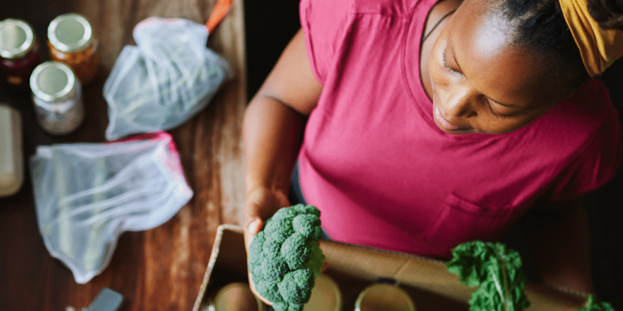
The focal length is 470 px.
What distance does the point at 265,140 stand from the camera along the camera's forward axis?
1.03 meters

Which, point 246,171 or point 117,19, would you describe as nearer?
point 246,171

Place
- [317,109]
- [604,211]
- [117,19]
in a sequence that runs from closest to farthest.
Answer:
1. [317,109]
2. [117,19]
3. [604,211]

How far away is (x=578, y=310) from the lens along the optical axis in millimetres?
848

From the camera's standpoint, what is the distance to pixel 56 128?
1056mm

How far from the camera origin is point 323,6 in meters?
0.90

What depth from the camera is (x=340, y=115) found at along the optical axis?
95 centimetres

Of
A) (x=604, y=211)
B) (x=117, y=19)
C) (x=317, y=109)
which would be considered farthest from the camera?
(x=604, y=211)

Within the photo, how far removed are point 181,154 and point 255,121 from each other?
21 cm

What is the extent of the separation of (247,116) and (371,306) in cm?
49

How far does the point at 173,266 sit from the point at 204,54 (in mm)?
511

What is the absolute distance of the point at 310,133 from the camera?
1.03 m

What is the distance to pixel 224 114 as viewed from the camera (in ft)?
3.82

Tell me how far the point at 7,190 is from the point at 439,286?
917 mm

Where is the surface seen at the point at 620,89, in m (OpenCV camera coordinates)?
(1.35, -0.29, 2.06)

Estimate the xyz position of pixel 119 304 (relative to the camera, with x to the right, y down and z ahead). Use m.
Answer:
(-0.39, 0.30, 0.96)

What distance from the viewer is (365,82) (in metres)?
0.90

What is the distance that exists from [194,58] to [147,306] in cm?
59

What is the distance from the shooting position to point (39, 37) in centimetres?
115

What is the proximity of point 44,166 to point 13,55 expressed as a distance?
24cm

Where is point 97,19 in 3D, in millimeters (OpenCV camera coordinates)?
(-539, -343, 1186)

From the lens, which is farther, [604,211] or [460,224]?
[604,211]

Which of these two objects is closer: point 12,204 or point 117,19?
point 12,204
